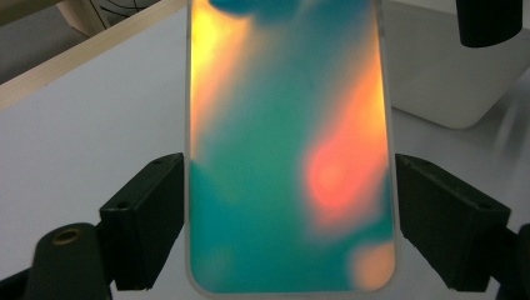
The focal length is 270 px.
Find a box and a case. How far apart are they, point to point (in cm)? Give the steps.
Box: at (451, 81), depth ≈ 20.1 cm
Case: at (288, 155), depth ≈ 9.4 cm
Difference across the image ≈ 14.1 cm
Depth difference = 20.1 − 9.4 = 10.7 cm
Distance = √(difference across the image² + depth difference²) = √(14.1² + 10.7²) = 17.7 cm
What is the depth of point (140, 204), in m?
0.07
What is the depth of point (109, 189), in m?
0.23
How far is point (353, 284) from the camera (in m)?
0.09
